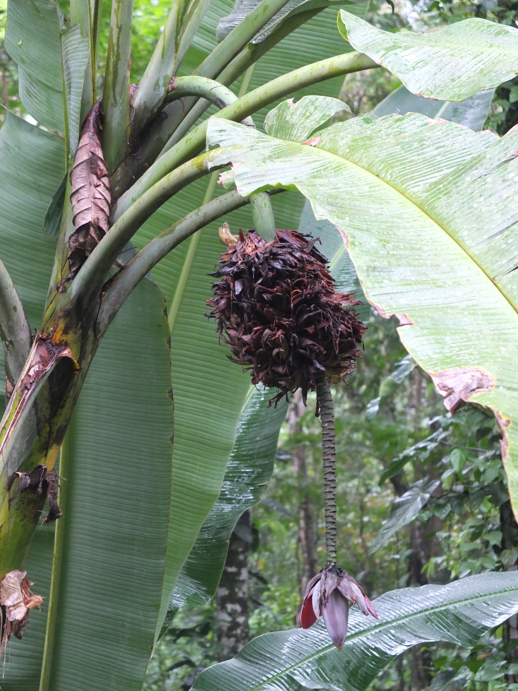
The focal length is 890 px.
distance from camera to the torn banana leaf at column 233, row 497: 2.15 m
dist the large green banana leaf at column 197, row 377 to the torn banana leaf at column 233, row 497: 0.35 m
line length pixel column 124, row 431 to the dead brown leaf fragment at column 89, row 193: 0.48 m
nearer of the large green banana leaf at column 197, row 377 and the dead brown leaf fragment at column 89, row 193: the dead brown leaf fragment
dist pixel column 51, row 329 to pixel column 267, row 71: 0.91 m
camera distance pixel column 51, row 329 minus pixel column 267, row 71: -0.56 m
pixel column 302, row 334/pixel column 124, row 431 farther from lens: pixel column 124, row 431
